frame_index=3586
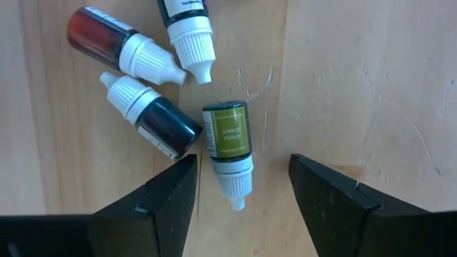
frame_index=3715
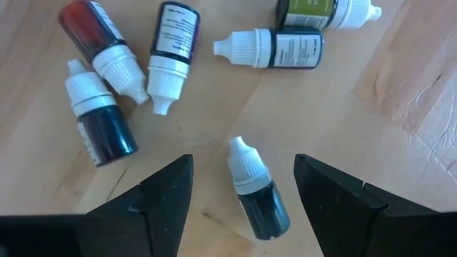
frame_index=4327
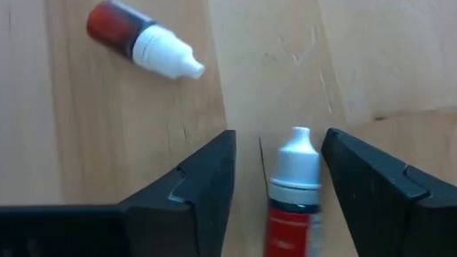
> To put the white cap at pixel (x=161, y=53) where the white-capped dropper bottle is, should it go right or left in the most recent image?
Right
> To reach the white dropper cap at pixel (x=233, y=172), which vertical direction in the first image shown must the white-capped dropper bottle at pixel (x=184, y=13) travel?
Down
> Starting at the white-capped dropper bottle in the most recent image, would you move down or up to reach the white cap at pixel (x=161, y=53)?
Up
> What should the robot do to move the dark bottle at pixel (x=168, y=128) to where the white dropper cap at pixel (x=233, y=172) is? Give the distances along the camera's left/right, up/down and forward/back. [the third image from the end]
Right by 1.1 inches / down by 0.7 inches / forward by 0.0 inches
